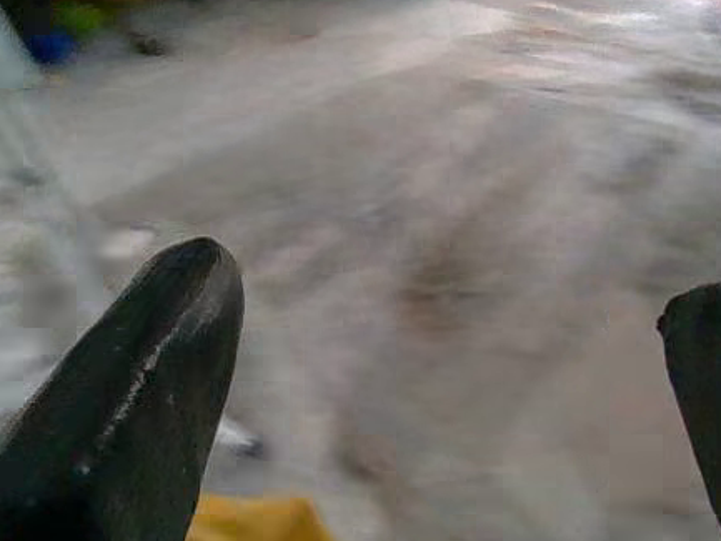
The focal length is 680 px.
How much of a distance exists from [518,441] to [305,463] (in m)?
0.29

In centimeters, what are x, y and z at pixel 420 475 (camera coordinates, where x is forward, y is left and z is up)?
(87.5, -7.9, -27.1)

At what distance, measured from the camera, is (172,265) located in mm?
89

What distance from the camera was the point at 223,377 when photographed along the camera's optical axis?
0.301 feet

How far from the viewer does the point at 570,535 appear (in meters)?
0.81

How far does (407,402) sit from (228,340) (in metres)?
0.88

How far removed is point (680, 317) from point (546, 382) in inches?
34.24

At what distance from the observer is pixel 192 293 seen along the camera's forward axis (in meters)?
0.08

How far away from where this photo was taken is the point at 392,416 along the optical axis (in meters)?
0.94

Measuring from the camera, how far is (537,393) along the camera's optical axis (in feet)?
3.02

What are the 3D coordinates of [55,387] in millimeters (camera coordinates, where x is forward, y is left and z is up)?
(66, 29, -11)

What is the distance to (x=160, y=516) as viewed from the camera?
0.07 metres

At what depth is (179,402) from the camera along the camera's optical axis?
0.244 feet

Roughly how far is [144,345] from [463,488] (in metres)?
0.85

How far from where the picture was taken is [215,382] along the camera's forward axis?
88 mm

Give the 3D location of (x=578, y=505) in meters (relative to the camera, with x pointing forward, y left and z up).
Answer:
(0.821, -0.275, -0.296)
